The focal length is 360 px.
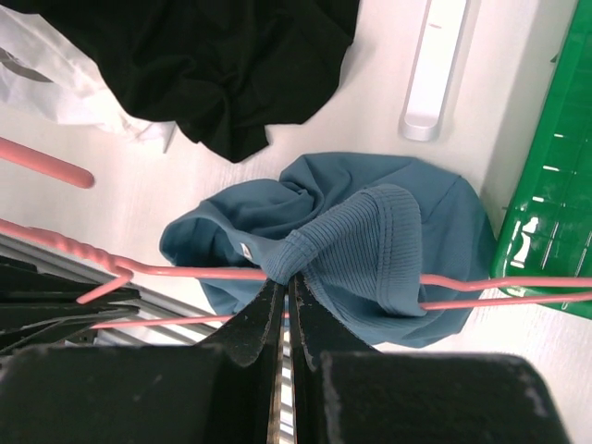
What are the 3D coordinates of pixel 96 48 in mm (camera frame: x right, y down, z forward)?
(-206, -182, 370)

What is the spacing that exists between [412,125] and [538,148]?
0.100 metres

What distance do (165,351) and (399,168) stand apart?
1.056ft

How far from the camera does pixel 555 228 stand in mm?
304

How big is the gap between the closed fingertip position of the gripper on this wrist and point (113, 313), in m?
0.134

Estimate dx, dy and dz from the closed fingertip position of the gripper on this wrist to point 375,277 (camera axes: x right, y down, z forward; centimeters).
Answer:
(3.6, 0.2, 0.1)

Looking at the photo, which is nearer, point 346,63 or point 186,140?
point 346,63

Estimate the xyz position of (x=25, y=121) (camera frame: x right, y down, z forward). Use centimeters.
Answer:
(-39.2, -15.0, 51.9)

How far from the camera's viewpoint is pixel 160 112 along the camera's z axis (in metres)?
0.390

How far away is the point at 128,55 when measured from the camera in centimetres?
36.2

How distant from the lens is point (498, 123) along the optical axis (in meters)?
0.316

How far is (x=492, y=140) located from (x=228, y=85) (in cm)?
26.4

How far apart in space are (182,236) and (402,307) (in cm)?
26.9

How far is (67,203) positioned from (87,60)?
205 mm

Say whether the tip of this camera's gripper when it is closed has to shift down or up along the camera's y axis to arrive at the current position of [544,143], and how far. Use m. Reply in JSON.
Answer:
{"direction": "up", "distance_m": 0.077}

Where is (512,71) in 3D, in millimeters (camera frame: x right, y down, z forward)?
(188, -133, 310)

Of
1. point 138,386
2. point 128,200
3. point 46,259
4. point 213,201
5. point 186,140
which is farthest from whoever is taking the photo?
point 46,259

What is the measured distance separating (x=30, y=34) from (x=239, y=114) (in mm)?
220

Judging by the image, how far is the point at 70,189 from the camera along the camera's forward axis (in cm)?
49.6

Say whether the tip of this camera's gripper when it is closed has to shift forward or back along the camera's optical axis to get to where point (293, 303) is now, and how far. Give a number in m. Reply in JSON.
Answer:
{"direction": "back", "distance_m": 0.045}

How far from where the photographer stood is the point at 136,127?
0.417 m

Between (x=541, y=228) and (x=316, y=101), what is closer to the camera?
(x=541, y=228)

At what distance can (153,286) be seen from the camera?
0.455 metres

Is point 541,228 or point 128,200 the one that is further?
point 128,200

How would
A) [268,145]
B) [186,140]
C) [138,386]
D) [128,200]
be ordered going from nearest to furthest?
[138,386] < [268,145] < [186,140] < [128,200]

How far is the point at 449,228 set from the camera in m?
0.308

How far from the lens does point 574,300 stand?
0.252 m
